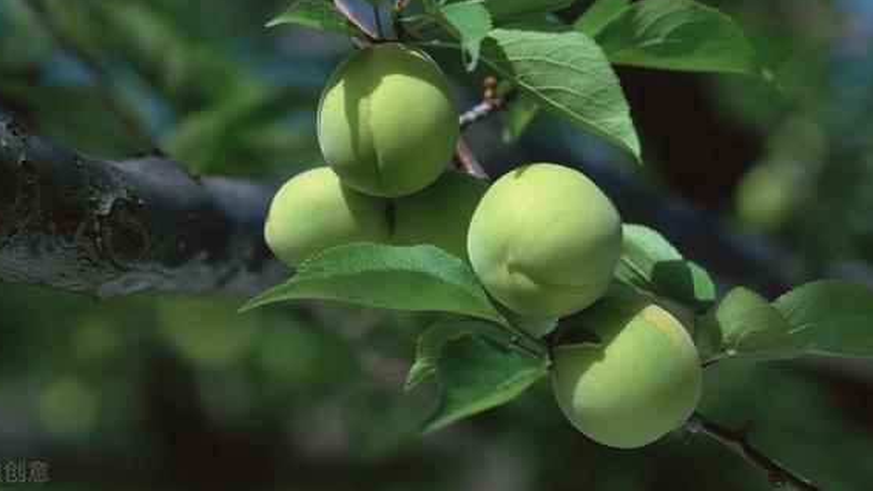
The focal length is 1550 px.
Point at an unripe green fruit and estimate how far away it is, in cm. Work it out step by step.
Location: (387, 121)
Edge pixels: (387, 44), (387, 195)
Apparent size = 195 - 44 = 151 px
Actual size ≈ 3.6 cm
Depth = focal length * actual size / apparent size = 1550 * 3.6 / 151 = 37.0 cm
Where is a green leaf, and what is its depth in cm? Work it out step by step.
Location: (387, 280)
Edge pixels: (249, 301), (483, 289)
Apparent size = sqrt((483 - 249)^2 + (301 - 289)^2) = 234 px
Actual size ≈ 5.2 cm
Depth = focal length * actual size / apparent size = 1550 * 5.2 / 234 = 34.4 cm
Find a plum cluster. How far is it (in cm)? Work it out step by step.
Location: (497, 235)
Edge pixels: (321, 102), (694, 405)
Apparent size = sqrt((694 - 321)^2 + (405 - 102)^2) = 481 px
Actual size ≈ 11.4 cm
Depth = focal length * actual size / apparent size = 1550 * 11.4 / 481 = 36.7 cm
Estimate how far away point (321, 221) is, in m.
0.39
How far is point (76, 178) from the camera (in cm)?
39.2
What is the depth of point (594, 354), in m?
0.36
